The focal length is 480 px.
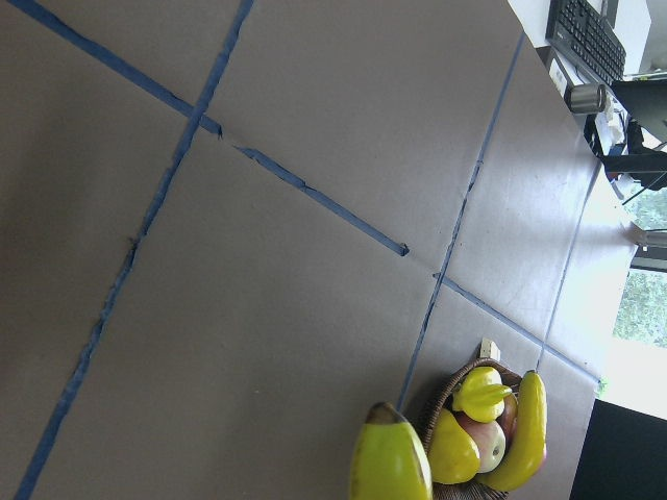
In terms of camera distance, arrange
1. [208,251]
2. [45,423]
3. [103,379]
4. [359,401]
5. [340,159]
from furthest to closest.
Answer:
[359,401], [340,159], [208,251], [103,379], [45,423]

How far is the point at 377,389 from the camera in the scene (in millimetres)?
583

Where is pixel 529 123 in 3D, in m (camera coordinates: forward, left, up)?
(0.770, -0.311, 0.206)

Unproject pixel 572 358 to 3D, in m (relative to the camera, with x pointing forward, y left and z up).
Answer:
(1.036, -0.510, -0.227)

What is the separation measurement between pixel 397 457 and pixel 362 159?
0.374m

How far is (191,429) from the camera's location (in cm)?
41.2

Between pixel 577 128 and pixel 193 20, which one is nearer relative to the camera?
pixel 193 20

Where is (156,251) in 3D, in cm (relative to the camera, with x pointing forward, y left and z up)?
(37.2, 13.6, 0.1)

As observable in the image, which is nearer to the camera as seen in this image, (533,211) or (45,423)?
(45,423)

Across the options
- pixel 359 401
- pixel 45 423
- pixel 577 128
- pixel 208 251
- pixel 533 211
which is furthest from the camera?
pixel 577 128

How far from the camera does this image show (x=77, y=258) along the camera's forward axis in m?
0.334

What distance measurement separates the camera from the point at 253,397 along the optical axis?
454 millimetres

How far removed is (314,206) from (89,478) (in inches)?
11.54

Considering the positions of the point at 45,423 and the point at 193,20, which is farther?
the point at 193,20

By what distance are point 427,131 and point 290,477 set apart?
421mm

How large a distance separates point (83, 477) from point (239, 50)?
1.152ft

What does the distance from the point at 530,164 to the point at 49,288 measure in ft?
2.337

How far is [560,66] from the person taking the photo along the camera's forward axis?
0.916 m

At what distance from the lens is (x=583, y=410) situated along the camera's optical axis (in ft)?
3.702

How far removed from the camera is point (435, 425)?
2.018 feet

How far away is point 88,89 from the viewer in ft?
1.067

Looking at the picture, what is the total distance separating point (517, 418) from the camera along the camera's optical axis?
71.5 centimetres

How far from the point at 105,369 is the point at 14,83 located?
20.1cm
